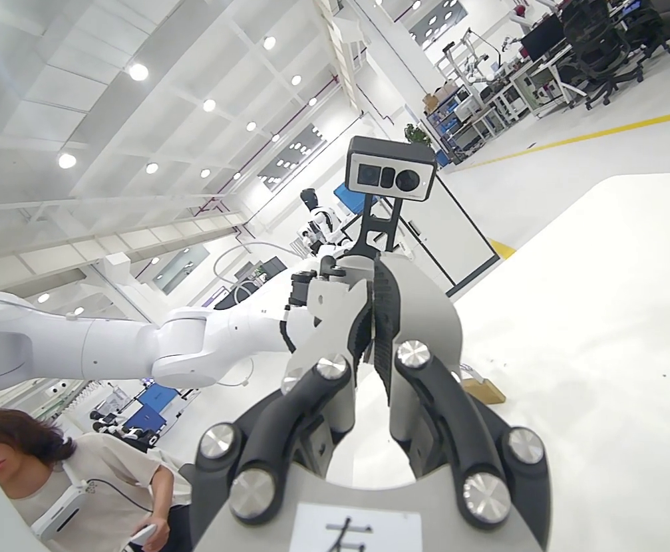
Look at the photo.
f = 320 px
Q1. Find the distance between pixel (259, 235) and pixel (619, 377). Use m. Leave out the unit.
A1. 7.12

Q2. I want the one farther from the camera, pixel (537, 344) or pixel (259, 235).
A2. pixel (259, 235)

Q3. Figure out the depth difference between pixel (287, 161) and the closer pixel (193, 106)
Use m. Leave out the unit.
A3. 1.63

